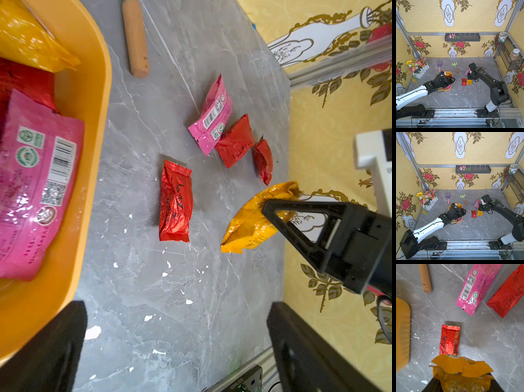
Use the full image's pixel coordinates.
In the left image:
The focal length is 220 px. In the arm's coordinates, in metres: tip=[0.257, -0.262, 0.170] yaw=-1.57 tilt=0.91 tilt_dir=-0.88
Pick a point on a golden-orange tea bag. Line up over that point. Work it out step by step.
Golden-orange tea bag: pixel (1, 30)
Where the gripper would land: (82, 268)
Offset right in the picture ≈ -0.053 m
Offset up in the picture ≈ 0.149 m
Picture right, in the arm's axes = (cos(yaw), sin(yaw)) = (cos(-1.57), sin(-1.57)) = (0.001, -1.000)
Picture up, in the arm's axes = (-sin(yaw), cos(yaw)) = (1.000, 0.001)
Move = offset right · picture right + offset up · picture up = -0.053 · (0.001, -1.000) + 0.149 · (1.000, 0.001) = (0.149, 0.053) m
New position = tip + move = (0.257, -0.262) + (0.149, 0.053) = (0.406, -0.209) m
Length of the move = √(0.149² + 0.053²) = 0.158 m
Lined up before the move (within 0.02 m)? 0.158 ≥ 0.02, so no
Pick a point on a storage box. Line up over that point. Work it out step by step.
Storage box: pixel (96, 102)
Where the gripper would land: (82, 268)
Offset right in the picture ≈ 0.013 m
Offset up in the picture ≈ 0.126 m
Picture right, in the arm's axes = (cos(yaw), sin(yaw)) = (cos(-1.57), sin(-1.57)) = (0.001, -1.000)
Picture up, in the arm's axes = (-sin(yaw), cos(yaw)) = (1.000, 0.001)
Move = offset right · picture right + offset up · picture up = 0.013 · (0.001, -1.000) + 0.126 · (1.000, 0.001) = (0.126, -0.013) m
New position = tip + move = (0.257, -0.262) + (0.126, -0.013) = (0.383, -0.275) m
Length of the move = √(0.126² + (-0.013)²) = 0.127 m
Lined up before the move (within 0.02 m)? 0.127 ≥ 0.02, so no
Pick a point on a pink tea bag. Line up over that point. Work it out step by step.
Pink tea bag: pixel (21, 190)
Where the gripper would land: (82, 268)
Offset right in the picture ≈ -0.037 m
Offset up in the picture ≈ 0.054 m
Picture right, in the arm's axes = (cos(yaw), sin(yaw)) = (cos(-1.57), sin(-1.57)) = (0.001, -1.000)
Picture up, in the arm's axes = (-sin(yaw), cos(yaw)) = (1.000, 0.001)
Move = offset right · picture right + offset up · picture up = -0.037 · (0.001, -1.000) + 0.054 · (1.000, 0.001) = (0.054, 0.037) m
New position = tip + move = (0.257, -0.262) + (0.054, 0.037) = (0.311, -0.225) m
Length of the move = √(0.054² + 0.037²) = 0.065 m
Lined up before the move (within 0.02 m)? 0.065 ≥ 0.02, so no
